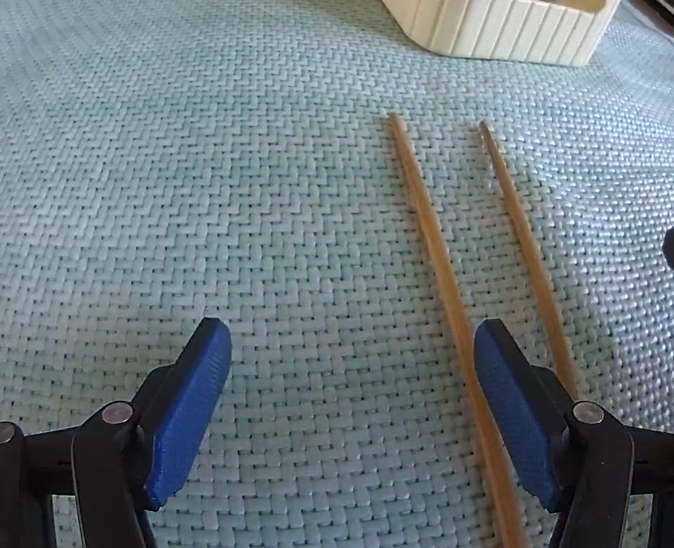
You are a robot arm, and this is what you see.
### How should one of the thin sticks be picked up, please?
Gently, gripping across its middle.

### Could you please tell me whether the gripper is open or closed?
It is open.

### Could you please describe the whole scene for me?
Two thin wooden sticks lie on a pale blue-green woven surface, with part of a cream ribbed container visible at the top. Two gripper fingers with blue pads reach in from the bottom of the view.

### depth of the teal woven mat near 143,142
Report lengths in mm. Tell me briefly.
The teal woven mat near 143,142 has a depth from the camera of 173 mm.

